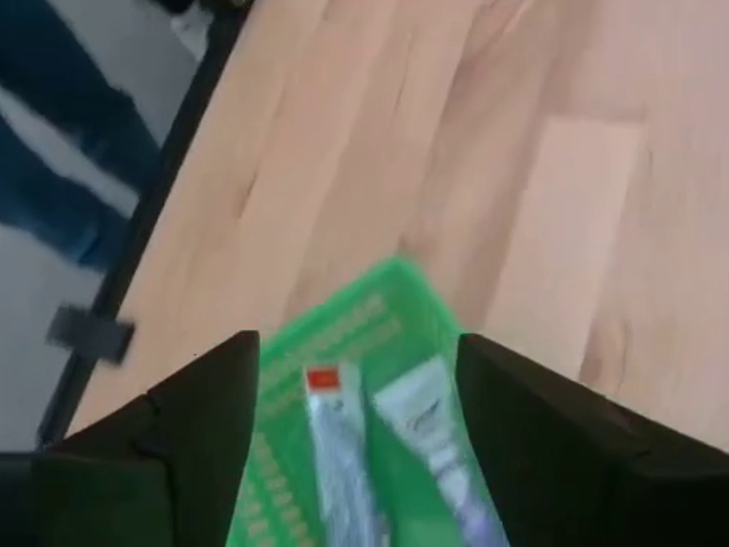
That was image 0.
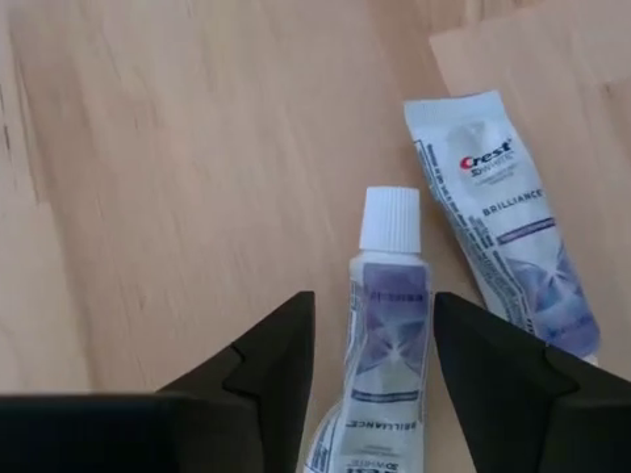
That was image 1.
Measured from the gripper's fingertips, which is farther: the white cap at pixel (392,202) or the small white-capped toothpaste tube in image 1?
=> small white-capped toothpaste tube
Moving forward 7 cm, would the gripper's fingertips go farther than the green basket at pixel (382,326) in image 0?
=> Nope
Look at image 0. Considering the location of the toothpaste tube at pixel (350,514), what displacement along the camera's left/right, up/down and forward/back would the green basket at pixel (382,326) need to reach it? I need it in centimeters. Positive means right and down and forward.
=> (-1.5, 7.2, -1.9)
